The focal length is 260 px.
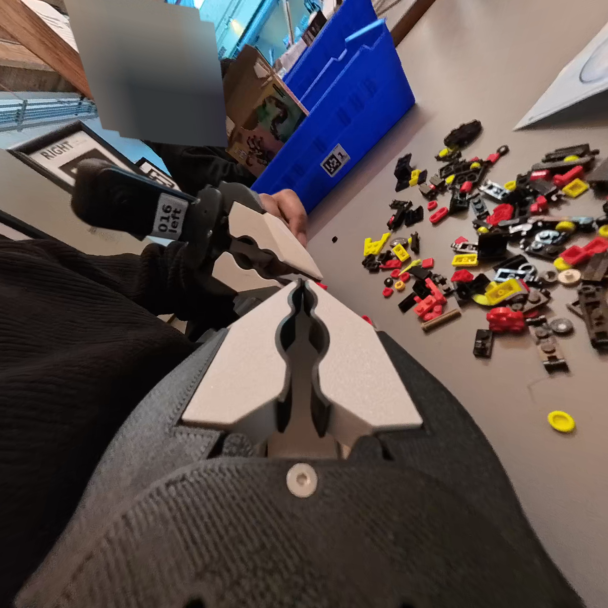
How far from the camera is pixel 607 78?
0.511ft

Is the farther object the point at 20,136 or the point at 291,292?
the point at 20,136

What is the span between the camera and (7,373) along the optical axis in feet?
0.579

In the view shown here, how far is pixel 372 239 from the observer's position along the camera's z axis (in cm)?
28.0

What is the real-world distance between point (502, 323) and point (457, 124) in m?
0.245

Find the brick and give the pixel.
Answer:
(320, 285)

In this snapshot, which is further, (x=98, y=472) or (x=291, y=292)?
(x=291, y=292)

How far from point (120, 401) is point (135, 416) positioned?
0.188 m

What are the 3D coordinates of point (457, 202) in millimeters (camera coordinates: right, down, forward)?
(125, -83, 208)

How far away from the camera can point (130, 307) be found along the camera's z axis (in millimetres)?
300

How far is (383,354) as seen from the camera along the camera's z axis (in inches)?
3.32

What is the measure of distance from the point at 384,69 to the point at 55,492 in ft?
1.716

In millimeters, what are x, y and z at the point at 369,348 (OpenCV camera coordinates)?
(22, 15, 86)

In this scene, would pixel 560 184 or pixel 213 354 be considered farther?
pixel 560 184

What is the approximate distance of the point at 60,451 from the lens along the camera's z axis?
0.546 feet

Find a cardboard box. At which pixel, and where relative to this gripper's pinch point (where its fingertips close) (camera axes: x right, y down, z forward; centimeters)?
[260,108], offset (-7.2, -30.8, 26.8)

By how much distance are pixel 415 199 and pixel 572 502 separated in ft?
0.799

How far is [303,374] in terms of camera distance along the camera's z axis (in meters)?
0.251

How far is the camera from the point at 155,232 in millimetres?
220
